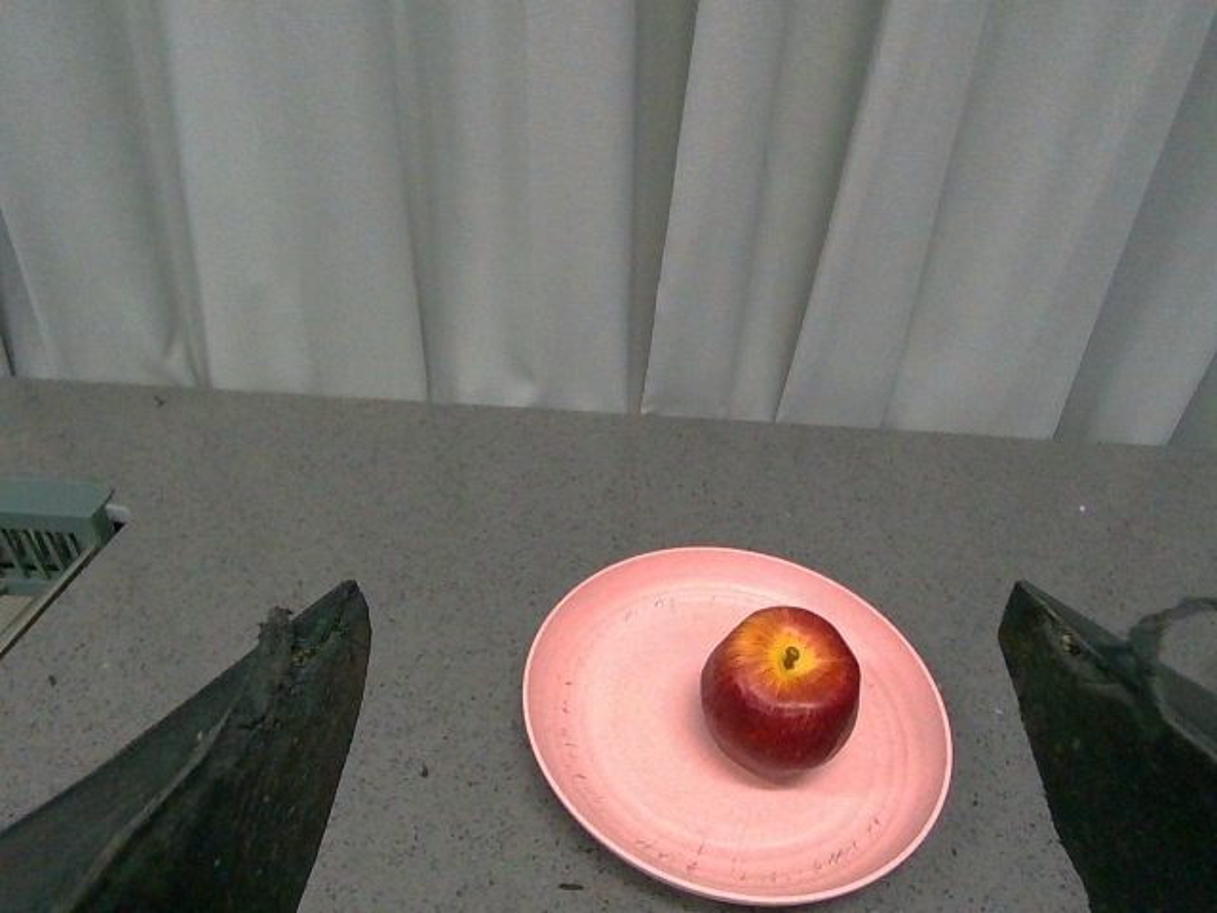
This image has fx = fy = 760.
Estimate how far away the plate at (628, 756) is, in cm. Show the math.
True span ≈ 22.1 cm
Edge pixels: (541, 628), (932, 823)
Span in the image = √((932 - 541)² + (823 - 628)²) = 437 px
Depth = focal length · true span / span in the image = 760 · 22.1 / 437 = 38.4 cm
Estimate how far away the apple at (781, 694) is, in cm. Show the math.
True span ≈ 8.2 cm
Edge pixels: (724, 752), (841, 635)
Span in the image = √((841 - 724)² + (752 - 635)²) = 165 px
Depth = focal length · true span / span in the image = 760 · 8.2 / 165 = 37.8 cm
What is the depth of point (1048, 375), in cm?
67.5
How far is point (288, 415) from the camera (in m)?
0.676
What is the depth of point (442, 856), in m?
0.353
